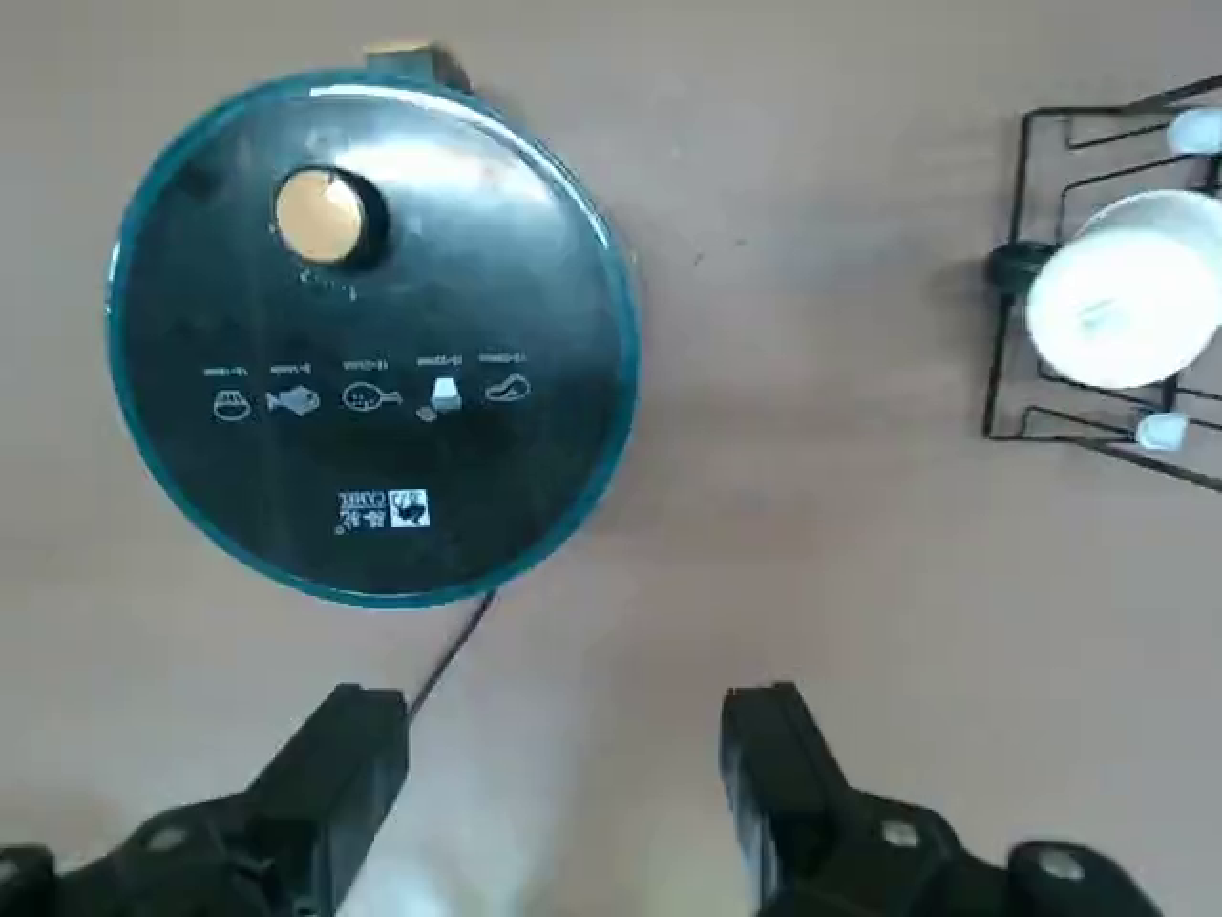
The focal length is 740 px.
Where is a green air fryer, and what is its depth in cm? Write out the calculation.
Position in the image: (373, 335)
Edges: (174, 140), (570, 536)
Apparent size = √((570 − 174)² + (536 − 140)²) = 560 px
Physical size ≈ 20.9 cm
Depth = focal length × physical size ÷ apparent size = 740 × 20.9 ÷ 560 = 27.6 cm
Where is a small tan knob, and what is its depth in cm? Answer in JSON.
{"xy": [327, 214], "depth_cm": 25.3}
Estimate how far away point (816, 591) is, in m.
0.58
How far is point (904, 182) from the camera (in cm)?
50.8
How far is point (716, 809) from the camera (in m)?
0.64
